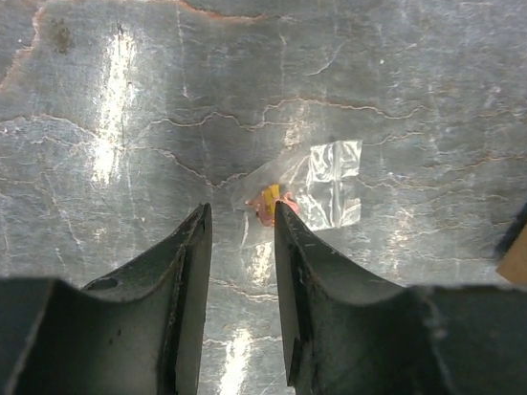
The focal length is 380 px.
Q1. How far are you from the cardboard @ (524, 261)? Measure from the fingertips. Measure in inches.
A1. 5.5

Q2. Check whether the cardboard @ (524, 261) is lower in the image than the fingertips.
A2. yes

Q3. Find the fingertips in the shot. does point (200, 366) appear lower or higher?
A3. lower

